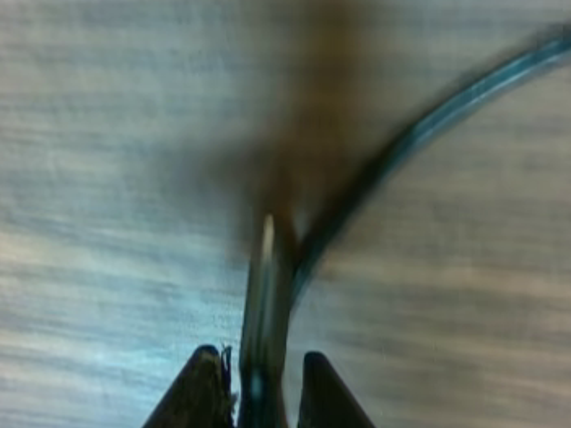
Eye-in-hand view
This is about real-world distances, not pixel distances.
Straight-line distance, the spot at column 150, row 96 to the spot at column 566, row 319: 10.3 cm.
Of the spot at column 514, row 65 and the spot at column 496, row 370, the more distant from the viewpoint is the spot at column 496, row 370.
The Euclidean distance from the spot at column 514, row 65 to the spot at column 394, row 415 measures 8.5 cm.
